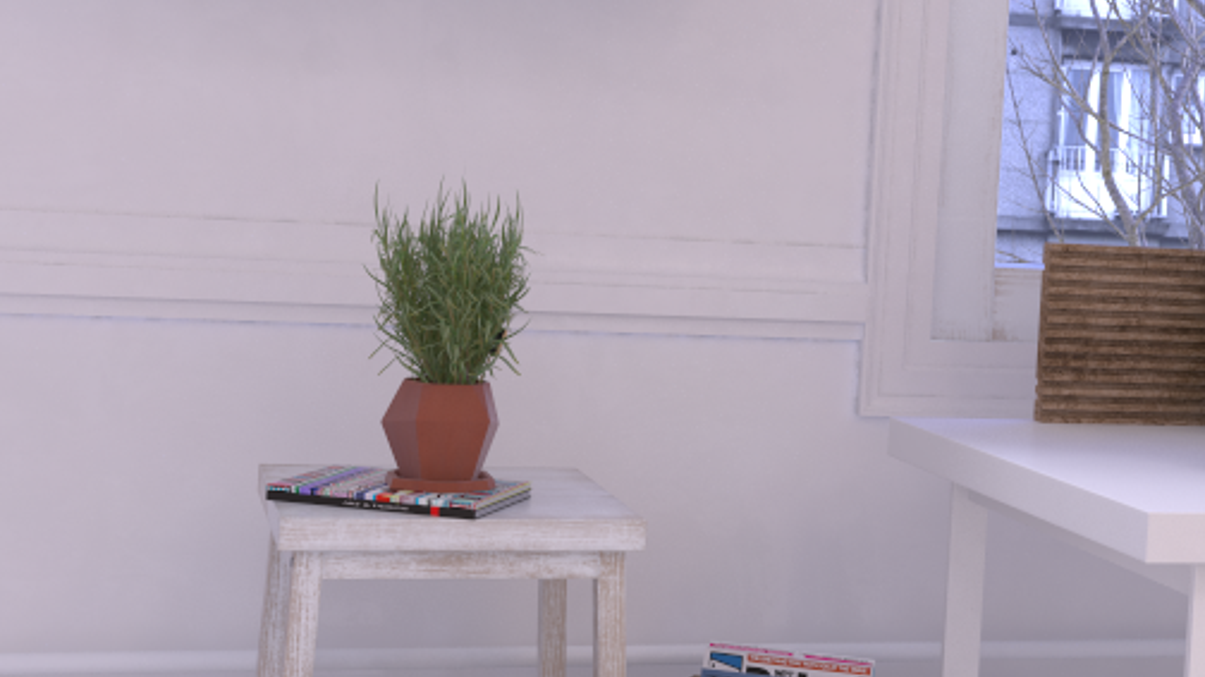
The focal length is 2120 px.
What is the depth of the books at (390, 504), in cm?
240.0
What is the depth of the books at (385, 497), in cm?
239.9
